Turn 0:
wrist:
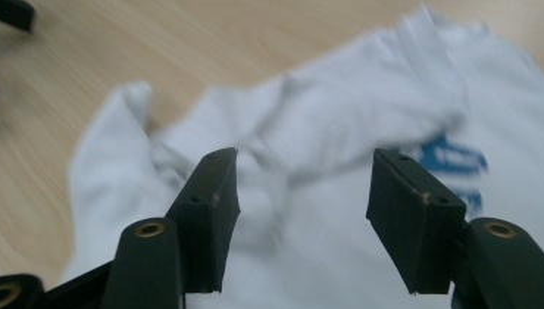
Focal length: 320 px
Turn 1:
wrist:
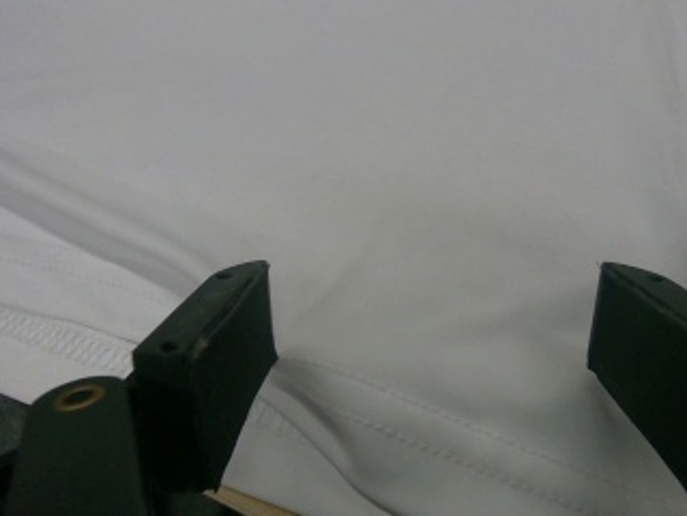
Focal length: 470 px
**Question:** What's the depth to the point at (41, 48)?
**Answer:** About 20.6 cm

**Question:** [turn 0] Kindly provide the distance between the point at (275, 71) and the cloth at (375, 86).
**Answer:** About 6.8 cm

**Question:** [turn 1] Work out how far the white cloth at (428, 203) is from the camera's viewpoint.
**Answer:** About 14.1 cm

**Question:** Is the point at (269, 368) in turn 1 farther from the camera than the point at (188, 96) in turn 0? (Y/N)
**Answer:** N

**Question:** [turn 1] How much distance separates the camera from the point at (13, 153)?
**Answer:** About 17.2 cm

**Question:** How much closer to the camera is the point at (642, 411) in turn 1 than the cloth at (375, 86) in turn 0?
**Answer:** 13.2 cm

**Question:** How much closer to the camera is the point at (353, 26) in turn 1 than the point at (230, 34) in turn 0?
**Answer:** 5.4 cm

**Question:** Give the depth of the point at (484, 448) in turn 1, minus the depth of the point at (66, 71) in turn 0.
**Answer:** -13.0 cm

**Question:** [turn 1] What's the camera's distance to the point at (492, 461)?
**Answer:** About 10.2 cm

